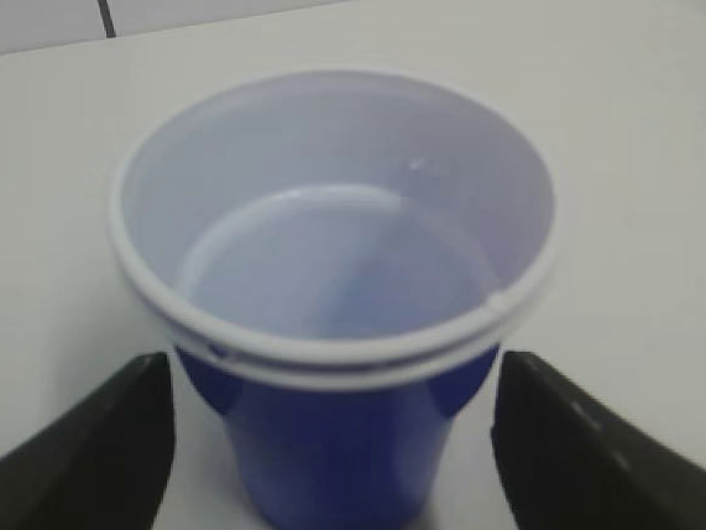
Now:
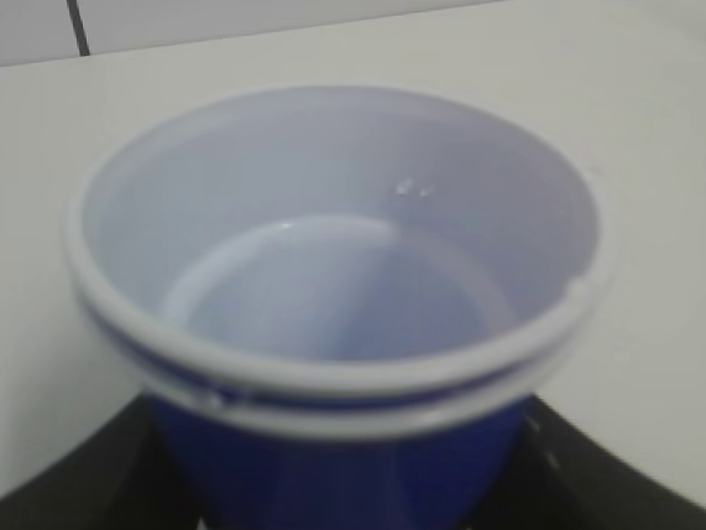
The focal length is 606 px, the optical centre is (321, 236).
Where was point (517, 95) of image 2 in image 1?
[517, 68]
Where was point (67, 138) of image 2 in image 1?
[100, 115]
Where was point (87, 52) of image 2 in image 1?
[112, 33]
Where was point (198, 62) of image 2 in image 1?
[217, 42]
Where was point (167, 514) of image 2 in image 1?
on the gripper
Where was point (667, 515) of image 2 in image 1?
on the gripper
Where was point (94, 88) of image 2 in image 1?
[122, 69]
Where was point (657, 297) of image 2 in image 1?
[636, 249]
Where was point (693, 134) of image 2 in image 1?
[682, 101]
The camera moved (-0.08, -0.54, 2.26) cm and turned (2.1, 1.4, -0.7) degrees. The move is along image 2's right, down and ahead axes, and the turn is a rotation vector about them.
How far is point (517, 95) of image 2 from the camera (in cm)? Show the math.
Match in image 1: (517, 68)
Lens distortion: small
Corrected for the turn = (517, 68) rotated by (-2.1, -1.4, 0.7) degrees = (501, 95)
Shift in x = 501 - 517 = -16 px
Pixels from centre = 501 - 321 = 180 px
Depth = (focal length · move right - pixels from centre · move ahead) / shift = (606 · (-0.08) - 180 · 2.26) / (-16) = (-48.48 - 406.8) / (-16) = -455.28 / (-16) = 28.5 cm
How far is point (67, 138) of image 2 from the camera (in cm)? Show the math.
Match in image 1: (100, 115)
Lens distortion: small
Corrected for the turn = (100, 115) rotated by (-2.1, -1.4, 0.7) degrees = (86, 134)
Shift in x = 86 - 67 = 19 px
Pixels from centre = 86 - 321 = -235 px
Depth = (focal length · move right - pixels from centre · move ahead) / shift = (606 · (-0.08) - (-235) · 2.26) / 19 = (-48.48 - (-531.1)) / 19 = 482.62 / 19 = 25.4 cm
